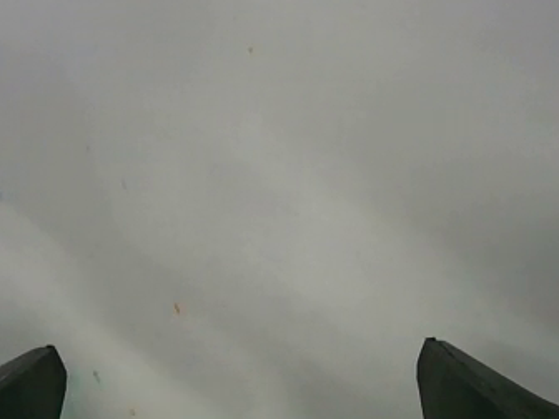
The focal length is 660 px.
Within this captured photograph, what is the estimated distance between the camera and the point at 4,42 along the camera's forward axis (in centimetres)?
38.2

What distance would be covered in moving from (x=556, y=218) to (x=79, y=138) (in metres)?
0.239

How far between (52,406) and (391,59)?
14.1cm

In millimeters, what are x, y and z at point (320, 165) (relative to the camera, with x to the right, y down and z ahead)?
(14, -15, 229)

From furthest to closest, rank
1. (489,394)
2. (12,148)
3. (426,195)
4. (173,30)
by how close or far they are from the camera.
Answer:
1. (12,148)
2. (173,30)
3. (426,195)
4. (489,394)

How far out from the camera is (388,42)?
20.8cm

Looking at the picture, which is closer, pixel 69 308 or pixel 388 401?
pixel 388 401

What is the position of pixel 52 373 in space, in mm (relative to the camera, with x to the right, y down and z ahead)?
(-49, 35, 138)

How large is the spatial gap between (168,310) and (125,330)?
3.8 centimetres

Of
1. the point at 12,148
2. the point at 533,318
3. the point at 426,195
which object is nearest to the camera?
the point at 533,318

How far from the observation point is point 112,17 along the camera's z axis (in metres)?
0.308

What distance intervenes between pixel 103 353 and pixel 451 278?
0.204 meters

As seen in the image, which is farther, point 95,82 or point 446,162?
point 95,82

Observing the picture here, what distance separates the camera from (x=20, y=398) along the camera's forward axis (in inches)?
4.69

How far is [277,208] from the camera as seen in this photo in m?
0.244

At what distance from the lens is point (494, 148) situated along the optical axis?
187 mm

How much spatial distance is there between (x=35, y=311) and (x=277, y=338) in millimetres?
196

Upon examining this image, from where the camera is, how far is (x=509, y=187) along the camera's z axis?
184 millimetres

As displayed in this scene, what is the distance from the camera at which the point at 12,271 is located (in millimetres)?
397

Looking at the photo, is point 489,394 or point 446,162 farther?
point 446,162

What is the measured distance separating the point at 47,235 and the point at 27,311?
5.7 centimetres

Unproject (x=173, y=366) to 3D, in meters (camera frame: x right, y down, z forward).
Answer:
(-0.048, 0.072, 0.293)

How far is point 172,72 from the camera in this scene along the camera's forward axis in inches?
11.04
